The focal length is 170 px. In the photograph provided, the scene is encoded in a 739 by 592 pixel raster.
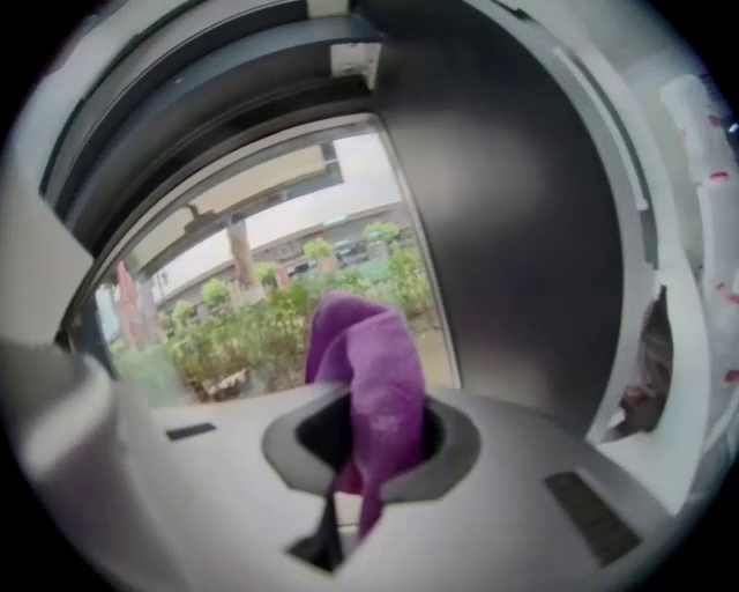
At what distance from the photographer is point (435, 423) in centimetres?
6.2

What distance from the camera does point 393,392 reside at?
0.236ft

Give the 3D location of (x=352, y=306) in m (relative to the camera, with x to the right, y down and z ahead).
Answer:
(-0.013, 0.010, 0.113)

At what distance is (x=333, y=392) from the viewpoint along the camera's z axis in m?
0.079

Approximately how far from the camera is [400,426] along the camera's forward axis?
6.6 cm

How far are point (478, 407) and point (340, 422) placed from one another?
66 mm

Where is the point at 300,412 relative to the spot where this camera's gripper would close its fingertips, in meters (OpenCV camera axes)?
(-0.023, -0.003, -0.045)

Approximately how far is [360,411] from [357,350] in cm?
3.0

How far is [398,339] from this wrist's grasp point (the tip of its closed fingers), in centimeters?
4.0

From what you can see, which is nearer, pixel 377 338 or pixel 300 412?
pixel 300 412

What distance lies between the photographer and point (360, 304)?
4.45 inches

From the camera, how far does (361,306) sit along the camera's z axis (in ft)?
0.369

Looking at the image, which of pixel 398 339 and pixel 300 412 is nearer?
pixel 300 412

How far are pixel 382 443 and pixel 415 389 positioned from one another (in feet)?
0.096

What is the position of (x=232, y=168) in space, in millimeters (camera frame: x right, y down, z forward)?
(-127, -113, 113)

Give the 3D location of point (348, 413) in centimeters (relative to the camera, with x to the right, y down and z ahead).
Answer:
(-1.3, 6.4, 8.1)

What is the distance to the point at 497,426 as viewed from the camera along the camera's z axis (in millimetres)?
46

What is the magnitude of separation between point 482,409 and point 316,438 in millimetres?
73

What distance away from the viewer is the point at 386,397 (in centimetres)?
7.1

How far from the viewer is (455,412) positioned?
0.060m

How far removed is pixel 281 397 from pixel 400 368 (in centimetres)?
5.7

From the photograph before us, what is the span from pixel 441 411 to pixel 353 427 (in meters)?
0.043
